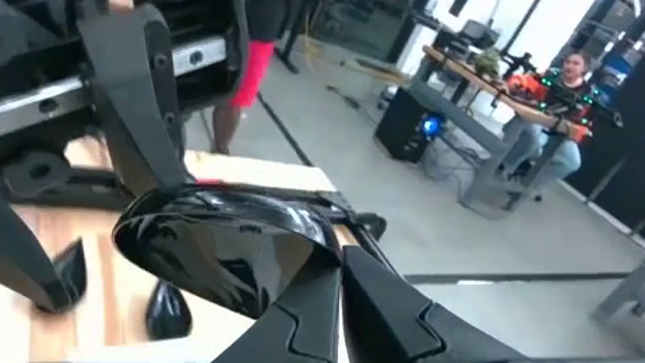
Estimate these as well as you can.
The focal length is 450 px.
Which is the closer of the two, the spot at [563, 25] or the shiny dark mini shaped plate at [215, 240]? shiny dark mini shaped plate at [215, 240]
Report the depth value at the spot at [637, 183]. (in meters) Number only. 4.193
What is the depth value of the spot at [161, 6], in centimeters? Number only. 17.0
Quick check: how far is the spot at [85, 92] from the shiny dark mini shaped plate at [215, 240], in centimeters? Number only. 8.4
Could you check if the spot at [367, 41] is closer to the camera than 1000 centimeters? Yes.
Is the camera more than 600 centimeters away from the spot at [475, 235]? No.
